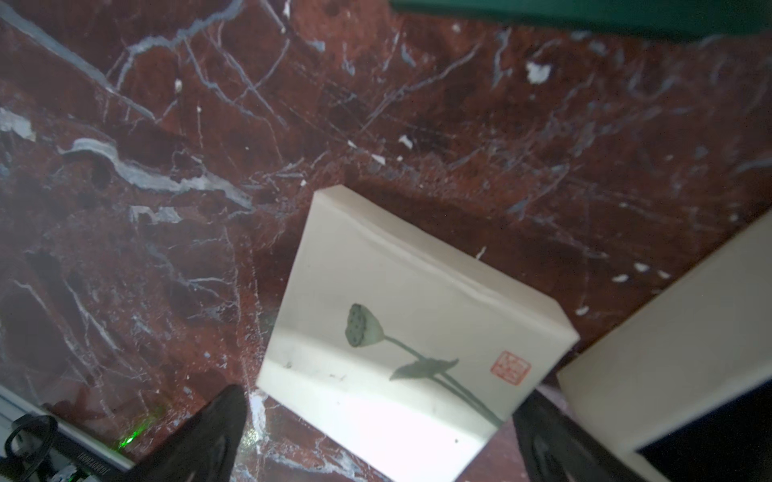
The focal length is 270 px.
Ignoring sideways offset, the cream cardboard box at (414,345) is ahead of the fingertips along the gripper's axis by 0.2 inches.
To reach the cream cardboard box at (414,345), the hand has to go right.
